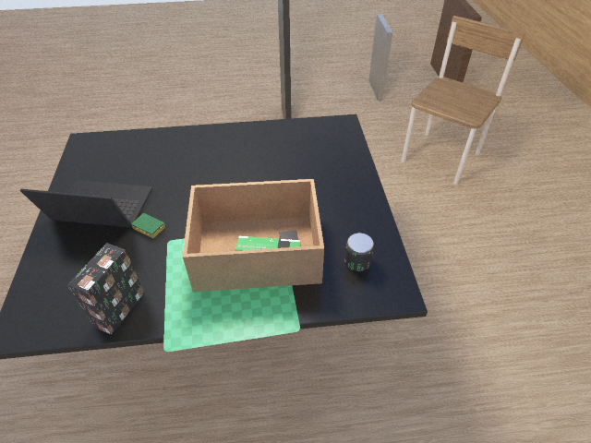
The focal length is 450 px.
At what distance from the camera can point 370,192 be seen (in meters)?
1.69

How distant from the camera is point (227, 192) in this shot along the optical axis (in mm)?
1488

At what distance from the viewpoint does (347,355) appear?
6.940 ft

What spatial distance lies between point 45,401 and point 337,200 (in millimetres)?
1553

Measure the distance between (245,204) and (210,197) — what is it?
0.395 feet

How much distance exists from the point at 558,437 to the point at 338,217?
132.5cm

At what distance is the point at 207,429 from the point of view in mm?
1891

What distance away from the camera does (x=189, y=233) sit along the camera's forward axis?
52.47 inches

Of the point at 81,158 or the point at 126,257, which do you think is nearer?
the point at 126,257

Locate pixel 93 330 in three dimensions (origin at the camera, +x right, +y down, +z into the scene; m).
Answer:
(-0.581, 0.315, 1.298)

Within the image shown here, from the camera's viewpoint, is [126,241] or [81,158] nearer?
[126,241]

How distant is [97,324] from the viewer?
1.27m

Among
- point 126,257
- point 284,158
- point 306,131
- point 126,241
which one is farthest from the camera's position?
point 306,131

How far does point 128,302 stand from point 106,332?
102mm

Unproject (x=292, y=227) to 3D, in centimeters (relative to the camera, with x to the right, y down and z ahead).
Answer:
(-1.1, 2.1, 156.6)

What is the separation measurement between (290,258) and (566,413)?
1506 mm

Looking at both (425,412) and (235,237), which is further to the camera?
(425,412)

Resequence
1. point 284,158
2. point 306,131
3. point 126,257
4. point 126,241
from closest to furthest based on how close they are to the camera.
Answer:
point 126,257
point 126,241
point 284,158
point 306,131

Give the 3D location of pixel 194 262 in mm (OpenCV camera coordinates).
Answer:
(-288, 117, 1285)

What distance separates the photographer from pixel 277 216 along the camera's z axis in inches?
62.51

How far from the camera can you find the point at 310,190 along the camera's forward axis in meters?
1.49

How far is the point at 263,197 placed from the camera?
1515mm

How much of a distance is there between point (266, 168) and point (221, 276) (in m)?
0.59
